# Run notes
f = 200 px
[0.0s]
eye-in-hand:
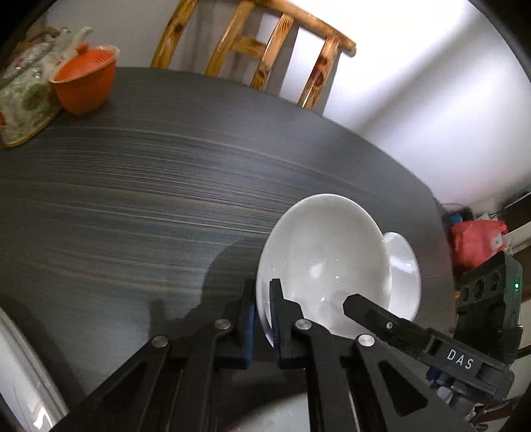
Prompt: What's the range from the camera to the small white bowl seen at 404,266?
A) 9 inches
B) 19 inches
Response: A)

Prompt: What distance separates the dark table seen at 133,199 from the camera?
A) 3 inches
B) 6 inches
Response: B)

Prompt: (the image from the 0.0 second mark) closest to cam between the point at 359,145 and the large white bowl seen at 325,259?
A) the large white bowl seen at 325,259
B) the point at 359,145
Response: A)

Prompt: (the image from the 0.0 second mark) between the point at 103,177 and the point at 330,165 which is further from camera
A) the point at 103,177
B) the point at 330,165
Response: B)

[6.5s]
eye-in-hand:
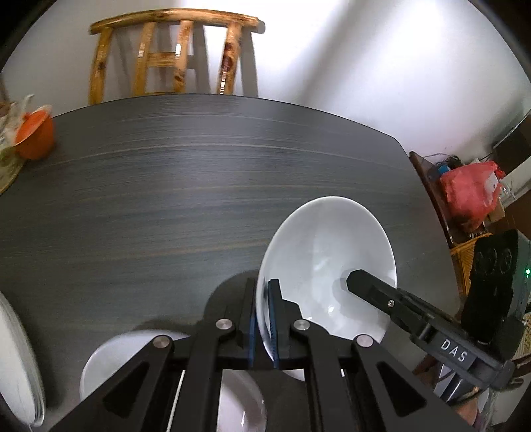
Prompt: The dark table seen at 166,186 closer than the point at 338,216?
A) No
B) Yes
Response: A)

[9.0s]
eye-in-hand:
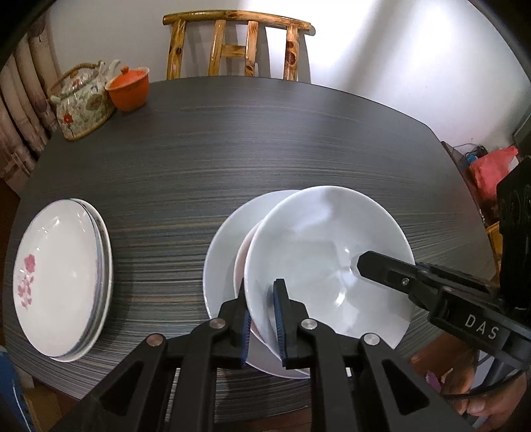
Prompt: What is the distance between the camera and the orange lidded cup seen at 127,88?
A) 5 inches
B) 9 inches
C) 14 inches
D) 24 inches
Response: B)

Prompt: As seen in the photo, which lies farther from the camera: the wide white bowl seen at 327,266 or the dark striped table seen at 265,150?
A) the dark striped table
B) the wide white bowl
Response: A)

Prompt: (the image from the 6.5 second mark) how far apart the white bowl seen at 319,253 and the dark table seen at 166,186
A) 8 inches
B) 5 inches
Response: A)

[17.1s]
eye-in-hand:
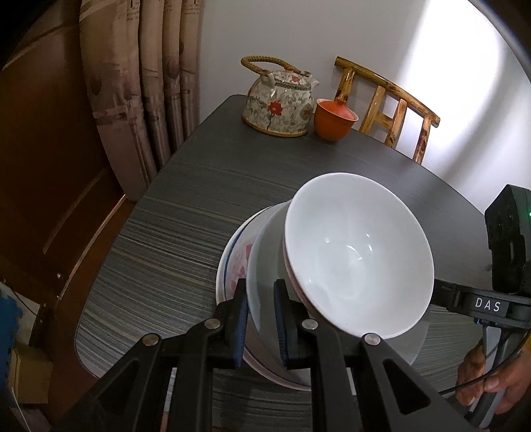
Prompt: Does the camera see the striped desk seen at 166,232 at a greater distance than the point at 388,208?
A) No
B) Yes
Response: B)

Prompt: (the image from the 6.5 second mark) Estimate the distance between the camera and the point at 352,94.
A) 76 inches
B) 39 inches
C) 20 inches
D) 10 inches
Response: C)

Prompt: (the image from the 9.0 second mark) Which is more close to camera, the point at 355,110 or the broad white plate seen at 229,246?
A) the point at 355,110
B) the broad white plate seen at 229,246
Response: B)

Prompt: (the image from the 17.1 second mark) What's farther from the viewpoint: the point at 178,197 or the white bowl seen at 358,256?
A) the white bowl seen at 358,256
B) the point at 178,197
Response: B)

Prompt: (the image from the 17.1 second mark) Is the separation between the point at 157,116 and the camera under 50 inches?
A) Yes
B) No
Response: A)

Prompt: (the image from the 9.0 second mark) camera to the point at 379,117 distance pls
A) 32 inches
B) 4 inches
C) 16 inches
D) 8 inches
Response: C)

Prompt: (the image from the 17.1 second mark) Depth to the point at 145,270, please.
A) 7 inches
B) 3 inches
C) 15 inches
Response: A)

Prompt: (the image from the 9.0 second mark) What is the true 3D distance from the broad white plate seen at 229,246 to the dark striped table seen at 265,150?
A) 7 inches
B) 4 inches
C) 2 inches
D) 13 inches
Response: A)

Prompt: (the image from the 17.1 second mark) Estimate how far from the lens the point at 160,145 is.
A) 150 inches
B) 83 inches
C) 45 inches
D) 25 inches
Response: D)

